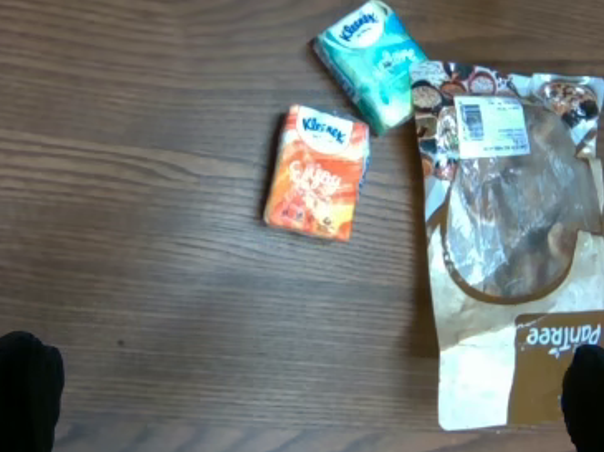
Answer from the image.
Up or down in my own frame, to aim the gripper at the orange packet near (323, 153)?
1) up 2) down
2
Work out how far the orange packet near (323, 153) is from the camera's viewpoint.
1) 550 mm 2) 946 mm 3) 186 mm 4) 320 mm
4
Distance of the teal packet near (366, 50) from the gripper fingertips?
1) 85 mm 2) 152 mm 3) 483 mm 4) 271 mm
4
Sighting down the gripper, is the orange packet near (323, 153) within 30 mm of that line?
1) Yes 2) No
2
